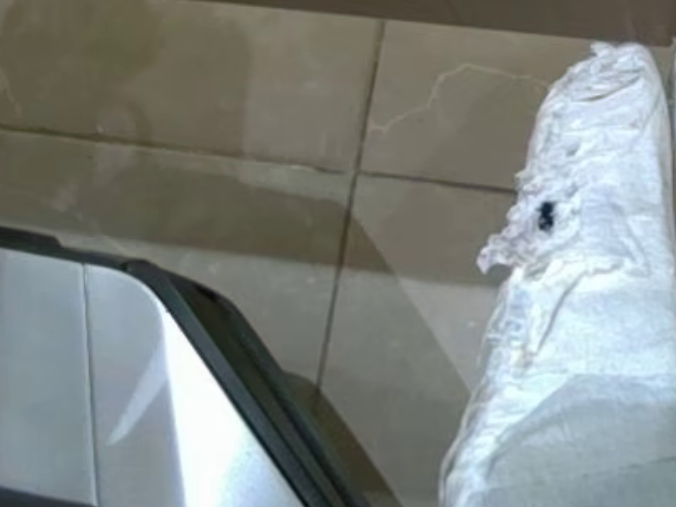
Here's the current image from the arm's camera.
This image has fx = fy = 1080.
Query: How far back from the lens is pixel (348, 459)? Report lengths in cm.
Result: approximately 64.1 centimeters
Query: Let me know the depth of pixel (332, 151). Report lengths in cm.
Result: approximately 66.6 centimeters
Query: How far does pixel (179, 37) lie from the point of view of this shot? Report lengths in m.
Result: approximately 0.706 meters
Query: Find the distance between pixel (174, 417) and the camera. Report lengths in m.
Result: approximately 0.419 meters
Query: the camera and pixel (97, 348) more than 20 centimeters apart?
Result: yes
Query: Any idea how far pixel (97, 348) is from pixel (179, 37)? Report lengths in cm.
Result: approximately 32.5 centimeters
